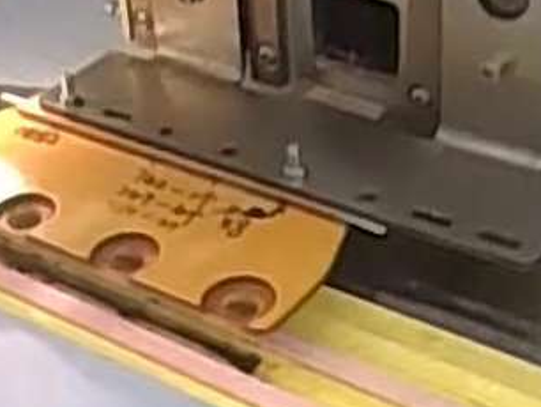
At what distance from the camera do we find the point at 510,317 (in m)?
0.46

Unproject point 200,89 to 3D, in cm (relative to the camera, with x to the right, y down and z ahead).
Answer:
(-2.8, -4.6, 54.5)

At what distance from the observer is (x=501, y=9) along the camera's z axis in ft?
1.54

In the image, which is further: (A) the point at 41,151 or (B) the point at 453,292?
(A) the point at 41,151

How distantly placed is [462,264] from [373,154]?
0.07 m

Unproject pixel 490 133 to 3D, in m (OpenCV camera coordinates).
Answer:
(0.080, -0.025, 0.500)

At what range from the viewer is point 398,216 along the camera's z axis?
1.504 ft

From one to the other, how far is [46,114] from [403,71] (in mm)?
144

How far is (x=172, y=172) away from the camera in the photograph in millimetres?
498

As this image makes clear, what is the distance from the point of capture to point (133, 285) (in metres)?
0.47

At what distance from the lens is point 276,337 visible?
0.45 meters

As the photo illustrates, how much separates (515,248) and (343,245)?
0.06 meters

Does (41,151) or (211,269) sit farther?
(41,151)

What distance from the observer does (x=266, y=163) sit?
0.48 metres

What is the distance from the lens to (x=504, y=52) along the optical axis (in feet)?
1.51

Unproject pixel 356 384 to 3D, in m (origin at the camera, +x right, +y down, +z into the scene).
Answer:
(0.028, 0.060, 0.442)

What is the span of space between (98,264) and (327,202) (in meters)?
0.08

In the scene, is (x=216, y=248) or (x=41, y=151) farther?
(x=41, y=151)

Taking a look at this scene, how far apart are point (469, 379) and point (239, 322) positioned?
7.7cm

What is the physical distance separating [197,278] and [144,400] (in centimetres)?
4.9

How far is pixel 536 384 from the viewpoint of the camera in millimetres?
436
